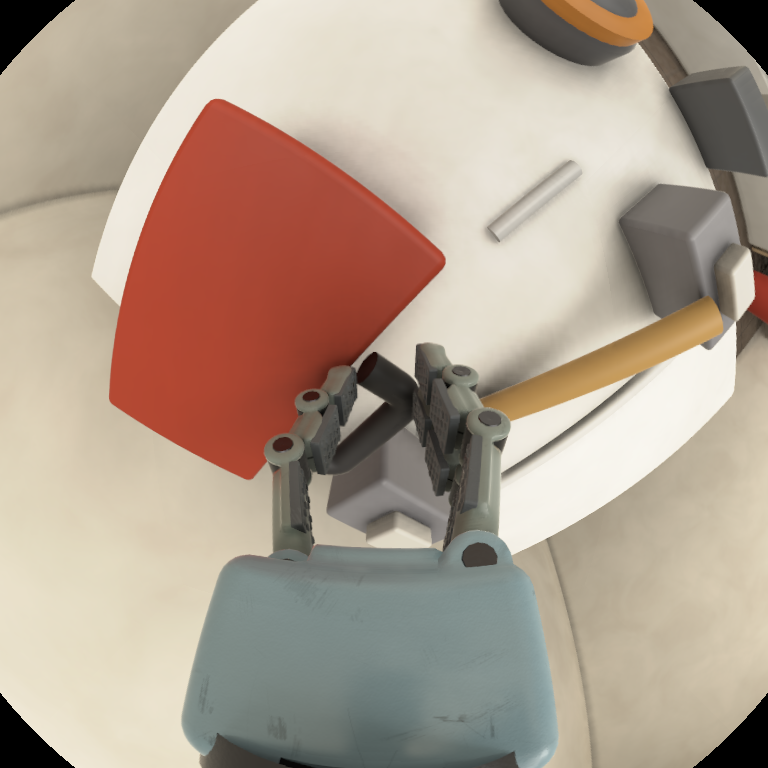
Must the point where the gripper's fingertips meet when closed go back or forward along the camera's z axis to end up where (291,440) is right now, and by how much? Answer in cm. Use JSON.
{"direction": "back", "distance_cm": 4.5}

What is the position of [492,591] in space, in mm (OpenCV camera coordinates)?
(20, 38, 43)

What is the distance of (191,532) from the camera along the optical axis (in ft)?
1.31

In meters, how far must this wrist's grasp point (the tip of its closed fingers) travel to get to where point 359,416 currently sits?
0.16

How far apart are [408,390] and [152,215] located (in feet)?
0.54

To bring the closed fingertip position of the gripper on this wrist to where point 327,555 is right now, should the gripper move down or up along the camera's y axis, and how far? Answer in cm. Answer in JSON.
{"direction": "down", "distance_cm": 3.3}

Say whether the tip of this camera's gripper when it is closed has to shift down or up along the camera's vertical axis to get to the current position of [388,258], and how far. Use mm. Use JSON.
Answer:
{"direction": "up", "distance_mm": 59}

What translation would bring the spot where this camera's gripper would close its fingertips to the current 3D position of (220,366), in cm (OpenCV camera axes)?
(-9.3, -1.3, 0.5)

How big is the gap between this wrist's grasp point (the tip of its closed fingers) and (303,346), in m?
0.05

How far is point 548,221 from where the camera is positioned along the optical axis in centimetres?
19.0

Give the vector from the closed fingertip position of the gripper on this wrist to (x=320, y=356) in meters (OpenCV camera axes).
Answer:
(-0.034, -0.018, 0.006)

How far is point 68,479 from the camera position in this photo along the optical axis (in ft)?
0.87

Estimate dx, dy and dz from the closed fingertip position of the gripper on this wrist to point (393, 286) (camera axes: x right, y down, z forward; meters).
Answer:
(0.004, -0.048, -0.014)

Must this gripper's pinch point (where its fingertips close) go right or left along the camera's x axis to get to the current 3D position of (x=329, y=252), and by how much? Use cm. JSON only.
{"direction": "left", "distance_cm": 2.4}

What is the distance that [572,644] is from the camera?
1.04 metres

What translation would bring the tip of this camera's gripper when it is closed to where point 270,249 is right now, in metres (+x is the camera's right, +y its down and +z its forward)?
(-0.051, -0.063, -0.030)

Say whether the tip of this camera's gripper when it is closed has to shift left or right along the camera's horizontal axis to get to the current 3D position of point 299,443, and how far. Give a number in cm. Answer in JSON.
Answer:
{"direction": "left", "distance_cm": 3.0}

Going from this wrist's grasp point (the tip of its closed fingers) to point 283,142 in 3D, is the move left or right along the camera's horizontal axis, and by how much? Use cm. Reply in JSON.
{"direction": "left", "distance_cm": 4.1}

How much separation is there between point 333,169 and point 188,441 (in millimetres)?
201

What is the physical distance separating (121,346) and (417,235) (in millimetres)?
185
